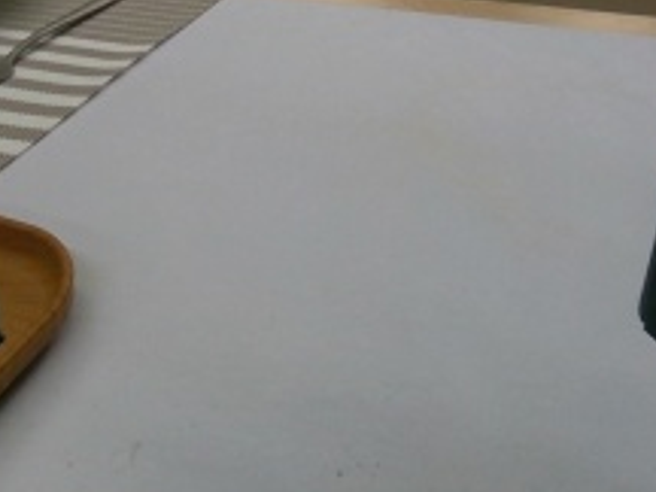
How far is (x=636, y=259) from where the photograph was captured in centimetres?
22.6

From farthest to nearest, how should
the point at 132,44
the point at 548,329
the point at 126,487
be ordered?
the point at 132,44, the point at 548,329, the point at 126,487

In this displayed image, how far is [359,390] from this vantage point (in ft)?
0.590

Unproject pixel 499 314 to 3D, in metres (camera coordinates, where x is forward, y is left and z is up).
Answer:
(0.204, -0.051, -0.020)

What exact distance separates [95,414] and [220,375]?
34 millimetres

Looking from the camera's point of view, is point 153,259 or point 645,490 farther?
point 153,259

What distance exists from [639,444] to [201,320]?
0.120 meters

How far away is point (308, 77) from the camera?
33.6 cm

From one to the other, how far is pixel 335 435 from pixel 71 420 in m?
0.068

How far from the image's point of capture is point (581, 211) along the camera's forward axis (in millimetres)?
249

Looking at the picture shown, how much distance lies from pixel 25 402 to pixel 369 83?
0.743 feet

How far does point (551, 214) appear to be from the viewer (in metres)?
0.246

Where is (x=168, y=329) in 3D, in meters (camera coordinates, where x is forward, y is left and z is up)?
(0.195, 0.048, -0.025)

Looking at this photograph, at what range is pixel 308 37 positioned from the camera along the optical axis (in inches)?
14.89

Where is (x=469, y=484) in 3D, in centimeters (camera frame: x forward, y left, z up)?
(15.9, -3.2, -5.5)

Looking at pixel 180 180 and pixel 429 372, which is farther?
pixel 180 180

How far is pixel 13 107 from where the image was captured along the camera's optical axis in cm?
30.2

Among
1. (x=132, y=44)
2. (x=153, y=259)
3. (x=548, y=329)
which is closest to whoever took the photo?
(x=548, y=329)

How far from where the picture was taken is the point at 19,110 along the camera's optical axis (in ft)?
0.987

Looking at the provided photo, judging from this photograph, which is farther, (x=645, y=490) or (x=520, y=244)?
(x=520, y=244)

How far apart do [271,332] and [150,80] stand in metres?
0.190

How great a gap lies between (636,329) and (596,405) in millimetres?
34

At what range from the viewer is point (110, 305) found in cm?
20.2
